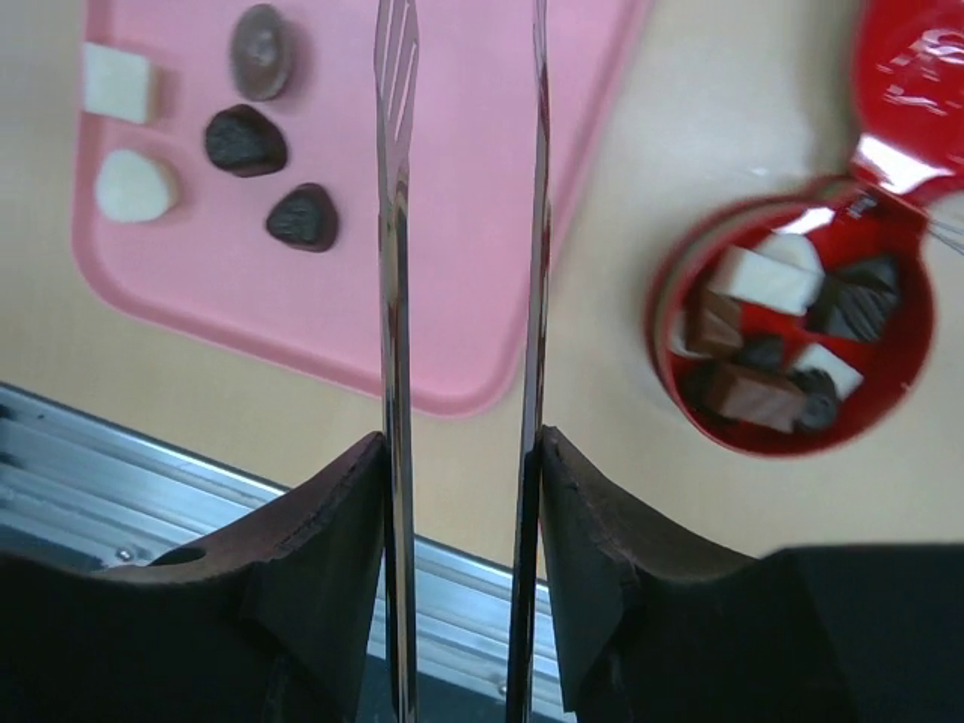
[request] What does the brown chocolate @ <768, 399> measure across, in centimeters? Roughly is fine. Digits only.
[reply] 2
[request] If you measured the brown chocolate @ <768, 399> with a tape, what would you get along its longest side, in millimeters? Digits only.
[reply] 38
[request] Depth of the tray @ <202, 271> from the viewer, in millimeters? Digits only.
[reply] 287
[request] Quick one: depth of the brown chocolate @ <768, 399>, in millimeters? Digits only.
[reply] 242
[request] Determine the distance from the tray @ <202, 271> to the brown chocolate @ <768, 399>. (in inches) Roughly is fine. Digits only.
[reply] 10
